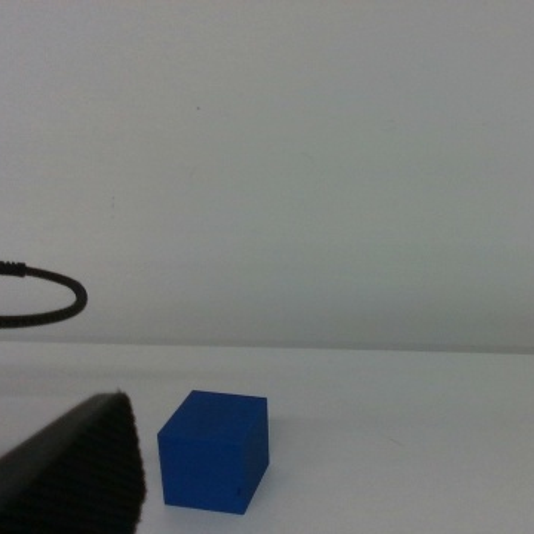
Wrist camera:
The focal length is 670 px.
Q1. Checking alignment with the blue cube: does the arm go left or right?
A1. left

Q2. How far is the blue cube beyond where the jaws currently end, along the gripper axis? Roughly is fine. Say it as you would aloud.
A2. two hundred forty-five millimetres

